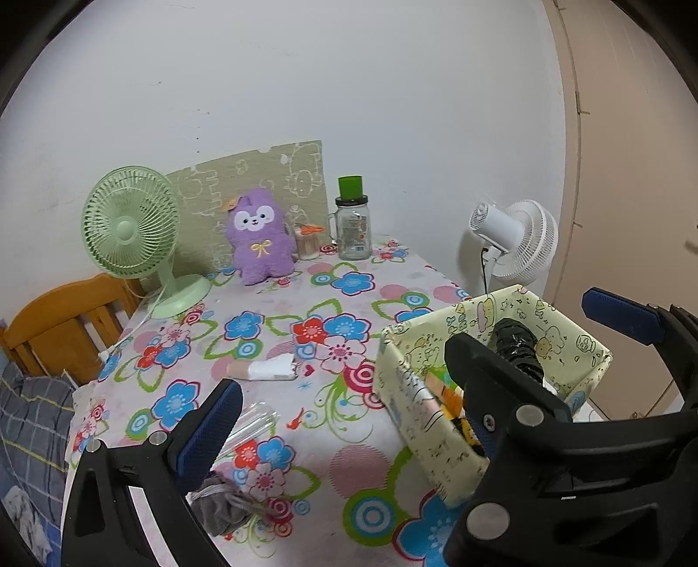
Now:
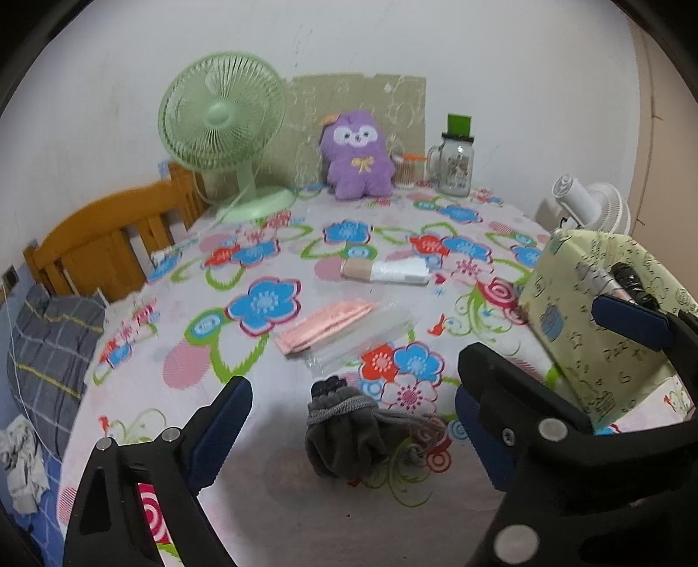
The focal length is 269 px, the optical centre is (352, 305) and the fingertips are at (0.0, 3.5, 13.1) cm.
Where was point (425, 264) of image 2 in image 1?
[292, 359]
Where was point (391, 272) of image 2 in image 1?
[263, 372]
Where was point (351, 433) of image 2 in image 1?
[212, 509]
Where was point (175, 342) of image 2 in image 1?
[120, 437]
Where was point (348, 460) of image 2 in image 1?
[212, 524]
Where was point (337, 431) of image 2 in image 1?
[203, 507]
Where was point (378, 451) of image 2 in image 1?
[228, 522]
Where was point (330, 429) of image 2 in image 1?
[200, 505]
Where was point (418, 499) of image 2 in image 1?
[267, 553]
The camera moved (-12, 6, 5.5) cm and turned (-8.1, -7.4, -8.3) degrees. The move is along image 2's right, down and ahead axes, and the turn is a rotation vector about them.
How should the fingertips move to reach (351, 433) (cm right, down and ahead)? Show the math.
In image 1: (212, 509)
Lens distortion: too large to triangulate
Depth by eye ~ 13.9 cm
Right of the camera ~ 0.0 cm
Down from the camera ~ 7.2 cm
From the fingertips = (right, down, depth) - fingertips = (0.0, 7.2, 13.9) - (0.0, 3.5, 13.1) = (0.0, 3.7, 0.8) cm
Would the fingertips close on that exact spot? no
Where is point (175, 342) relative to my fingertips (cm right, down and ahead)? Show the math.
In image 1: (120, 437)
Lens distortion: too large to triangulate
Depth by eye ~ 23.5 cm
Right of the camera ~ -18.4 cm
Down from the camera ~ 3.9 cm
From the fingertips = (right, down, depth) - fingertips = (-18.4, 3.9, 23.5) - (0.0, 3.5, 13.1) = (-18.4, 0.4, 10.4) cm
Would the fingertips close on that exact spot? no
